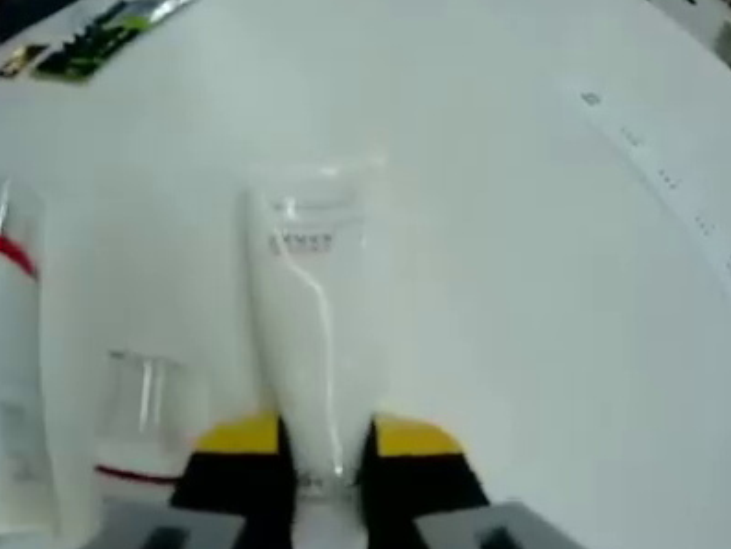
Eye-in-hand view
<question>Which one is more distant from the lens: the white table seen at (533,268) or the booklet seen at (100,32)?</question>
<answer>Of the white table seen at (533,268) and the booklet seen at (100,32), the more remote from the camera is the booklet.</answer>
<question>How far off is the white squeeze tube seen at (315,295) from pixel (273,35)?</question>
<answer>The white squeeze tube seen at (315,295) lies at a distance from pixel (273,35) of about 8.6 in.</answer>
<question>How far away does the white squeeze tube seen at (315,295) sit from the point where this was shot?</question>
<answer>The estimated depth of the white squeeze tube seen at (315,295) from the camera is 5.3 in.</answer>
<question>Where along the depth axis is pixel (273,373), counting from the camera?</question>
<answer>The camera sees pixel (273,373) at a depth of 4.9 in.</answer>
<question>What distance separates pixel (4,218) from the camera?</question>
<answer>In this image, the depth of pixel (4,218) is roughly 6.1 in.</answer>
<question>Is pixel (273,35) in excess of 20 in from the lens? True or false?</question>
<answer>false</answer>
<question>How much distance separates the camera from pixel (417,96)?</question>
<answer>The z-distance from the camera to pixel (417,96) is 8.4 in.</answer>
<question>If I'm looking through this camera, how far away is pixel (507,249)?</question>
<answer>The depth at pixel (507,249) is 6.7 in.</answer>
